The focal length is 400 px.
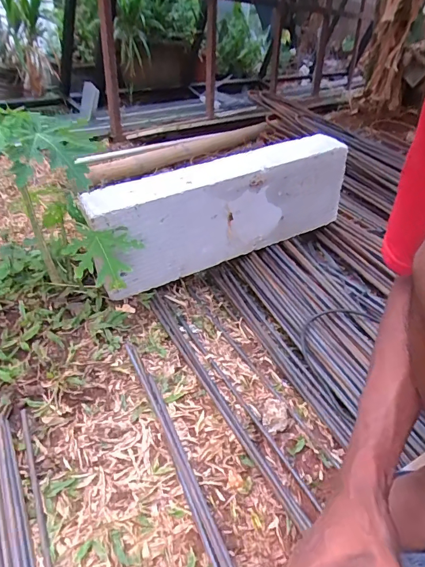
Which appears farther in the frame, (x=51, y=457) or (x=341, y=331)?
(x=341, y=331)

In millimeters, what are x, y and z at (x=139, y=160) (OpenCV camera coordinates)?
(-288, -487, 1571)

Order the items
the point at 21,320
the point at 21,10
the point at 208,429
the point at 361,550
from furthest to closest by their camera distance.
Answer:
the point at 21,10, the point at 21,320, the point at 208,429, the point at 361,550

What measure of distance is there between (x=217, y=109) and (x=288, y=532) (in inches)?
99.64

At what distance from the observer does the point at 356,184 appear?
4.401ft

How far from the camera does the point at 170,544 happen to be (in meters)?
0.461

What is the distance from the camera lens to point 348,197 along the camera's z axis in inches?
53.10

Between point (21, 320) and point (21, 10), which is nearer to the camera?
point (21, 320)

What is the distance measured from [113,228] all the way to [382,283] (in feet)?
2.062

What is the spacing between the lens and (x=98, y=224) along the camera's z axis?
27.15 inches

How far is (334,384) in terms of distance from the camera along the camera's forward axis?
670 millimetres

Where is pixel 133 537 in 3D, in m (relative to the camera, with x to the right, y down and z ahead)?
(-0.092, 0.296, 0.462)

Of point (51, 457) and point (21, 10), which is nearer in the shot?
point (51, 457)

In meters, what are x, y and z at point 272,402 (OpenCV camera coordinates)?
(0.092, 0.183, 0.609)

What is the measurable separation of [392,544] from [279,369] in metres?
0.413

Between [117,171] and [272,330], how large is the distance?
0.979 metres

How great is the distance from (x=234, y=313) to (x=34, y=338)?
0.398 metres

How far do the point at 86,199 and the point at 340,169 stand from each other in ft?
1.935

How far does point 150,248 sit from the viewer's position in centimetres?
76.6

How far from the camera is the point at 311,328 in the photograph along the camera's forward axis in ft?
2.437

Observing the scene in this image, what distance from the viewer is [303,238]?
1.009 m

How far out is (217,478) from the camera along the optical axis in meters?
0.529

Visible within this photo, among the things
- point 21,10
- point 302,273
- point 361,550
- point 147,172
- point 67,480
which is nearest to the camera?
point 361,550
